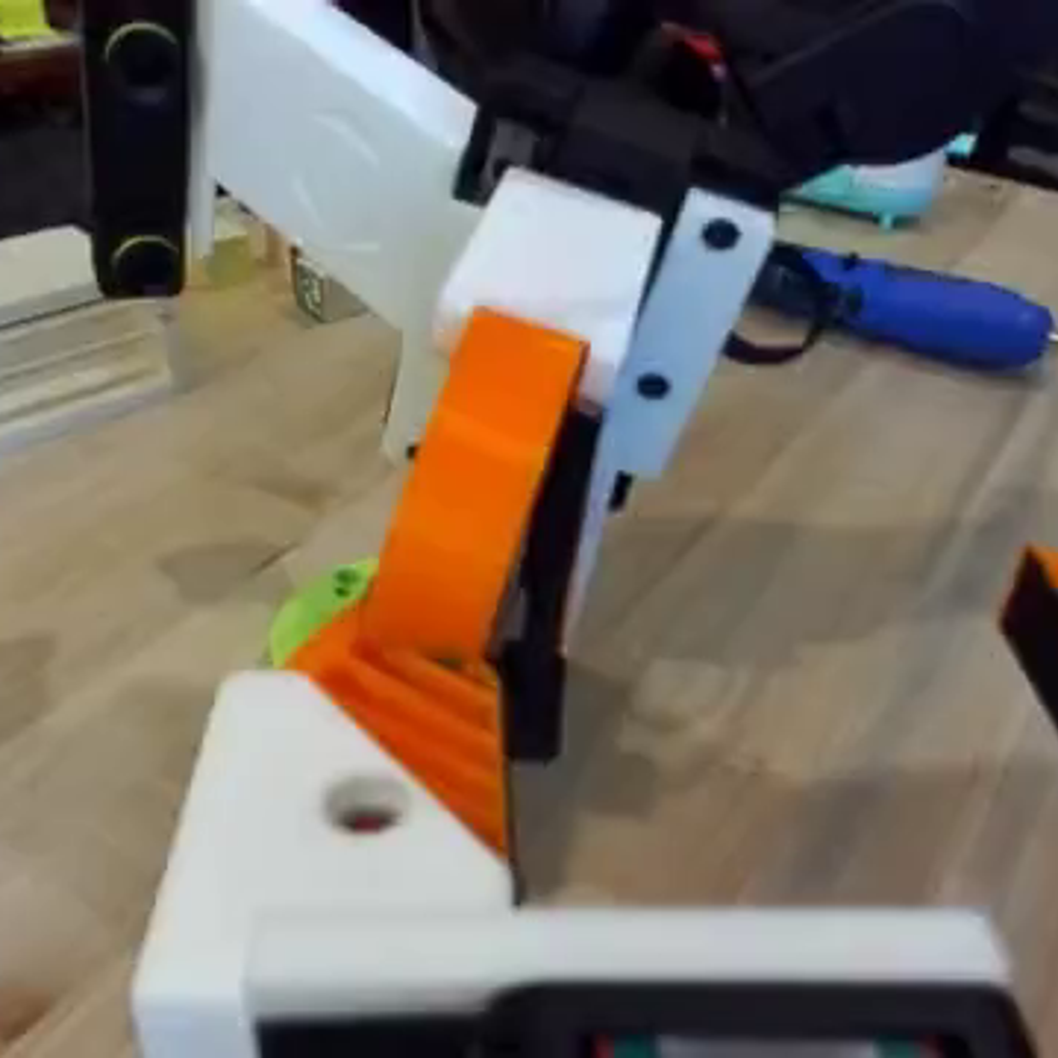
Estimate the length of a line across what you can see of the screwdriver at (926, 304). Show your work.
Real size ≈ 4.4 cm
Edges: (915, 352), (934, 275)
Size in pixels = √((934 - 915)² + (352 - 275)²) = 79 px
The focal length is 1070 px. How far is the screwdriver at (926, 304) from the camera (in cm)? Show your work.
Distance from the camera = focal length · real size / size in pixels = 1070 · 4.4 / 79 = 59.6 cm
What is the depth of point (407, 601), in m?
0.153
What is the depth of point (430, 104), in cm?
23.8
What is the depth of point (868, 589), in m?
0.452
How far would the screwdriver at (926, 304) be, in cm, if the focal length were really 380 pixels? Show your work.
Distance from the camera = focal length · real size / size in pixels = 380 · 4.4 / 79 = 21.2 cm
